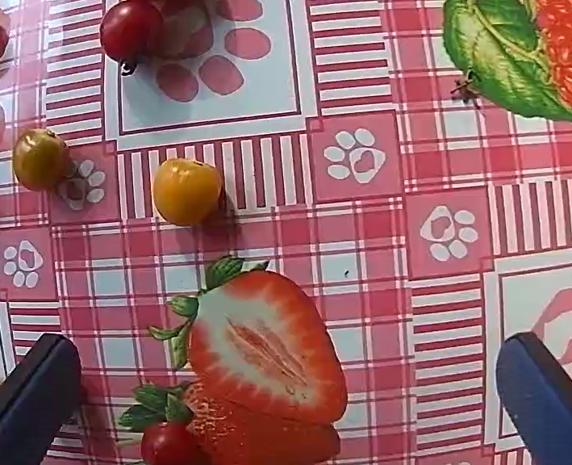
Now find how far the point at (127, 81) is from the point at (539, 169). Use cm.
14.7

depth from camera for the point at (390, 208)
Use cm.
15.8

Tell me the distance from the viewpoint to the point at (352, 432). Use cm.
16.0

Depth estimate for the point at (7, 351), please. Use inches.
6.7

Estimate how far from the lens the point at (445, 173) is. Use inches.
6.2

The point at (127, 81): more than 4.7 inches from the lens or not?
yes

